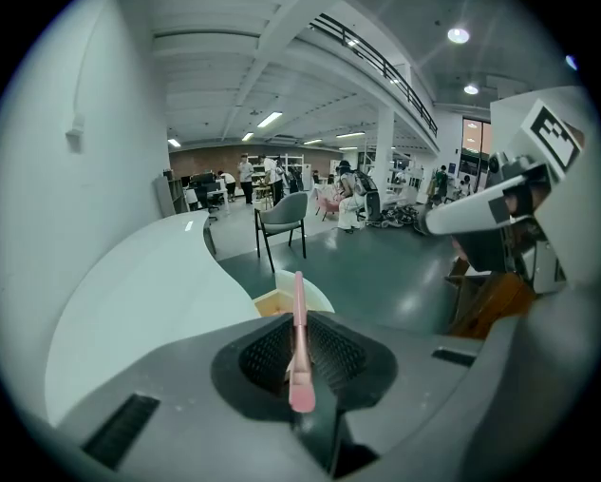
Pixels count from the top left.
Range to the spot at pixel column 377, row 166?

268 cm

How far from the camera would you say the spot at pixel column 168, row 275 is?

29 cm

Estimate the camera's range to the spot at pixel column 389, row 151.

243 cm

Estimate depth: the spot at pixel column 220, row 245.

234 cm

